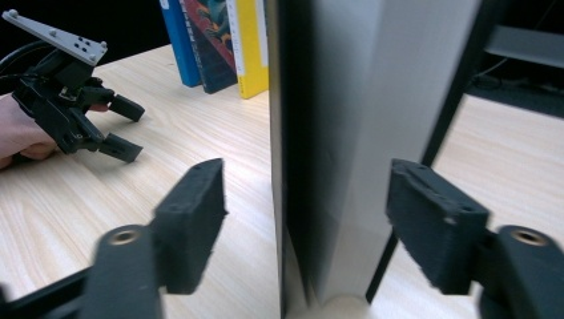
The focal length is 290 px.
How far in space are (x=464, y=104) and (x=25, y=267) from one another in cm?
56.0

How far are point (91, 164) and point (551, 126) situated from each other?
0.595 metres

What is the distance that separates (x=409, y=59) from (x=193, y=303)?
213 mm

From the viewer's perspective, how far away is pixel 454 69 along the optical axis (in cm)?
11.1

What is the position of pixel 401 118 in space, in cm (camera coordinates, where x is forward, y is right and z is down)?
(12.2, 5.1, -1.7)

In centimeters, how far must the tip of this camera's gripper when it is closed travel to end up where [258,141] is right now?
26.3

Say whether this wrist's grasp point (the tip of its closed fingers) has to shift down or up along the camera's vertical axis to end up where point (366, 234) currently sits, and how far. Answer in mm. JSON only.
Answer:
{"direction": "down", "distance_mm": 37}

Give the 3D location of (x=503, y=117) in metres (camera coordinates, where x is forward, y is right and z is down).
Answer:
(0.410, 0.317, -0.059)

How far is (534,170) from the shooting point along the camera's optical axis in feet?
1.057

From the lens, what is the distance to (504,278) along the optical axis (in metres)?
0.057

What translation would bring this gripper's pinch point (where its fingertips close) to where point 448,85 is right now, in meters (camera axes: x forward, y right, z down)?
(0.003, 0.058, -0.036)

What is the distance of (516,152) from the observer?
1.140 feet

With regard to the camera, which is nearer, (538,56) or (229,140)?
(229,140)

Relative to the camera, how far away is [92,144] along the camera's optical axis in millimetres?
302

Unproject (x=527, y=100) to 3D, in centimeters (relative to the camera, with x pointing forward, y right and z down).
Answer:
(171.0, 146.6, -35.0)

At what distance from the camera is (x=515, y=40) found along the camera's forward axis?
1562mm

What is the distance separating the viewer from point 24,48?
11.74 inches

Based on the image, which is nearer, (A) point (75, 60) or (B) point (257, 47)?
(A) point (75, 60)

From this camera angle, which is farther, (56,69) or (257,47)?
(257,47)

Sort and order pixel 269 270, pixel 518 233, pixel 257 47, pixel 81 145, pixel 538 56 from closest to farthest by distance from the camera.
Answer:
pixel 518 233
pixel 269 270
pixel 81 145
pixel 257 47
pixel 538 56

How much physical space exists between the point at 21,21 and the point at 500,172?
0.500 m

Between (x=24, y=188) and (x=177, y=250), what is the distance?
0.351m

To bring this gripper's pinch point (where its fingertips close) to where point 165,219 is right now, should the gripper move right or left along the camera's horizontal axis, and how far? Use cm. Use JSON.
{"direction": "left", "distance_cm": 3.6}

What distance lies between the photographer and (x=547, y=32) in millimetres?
1499

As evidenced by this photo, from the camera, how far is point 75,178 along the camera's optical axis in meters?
0.321

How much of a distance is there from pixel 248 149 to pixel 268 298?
7.35 inches

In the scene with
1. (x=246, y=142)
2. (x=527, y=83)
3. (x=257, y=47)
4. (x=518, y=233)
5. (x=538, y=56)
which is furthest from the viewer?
(x=527, y=83)
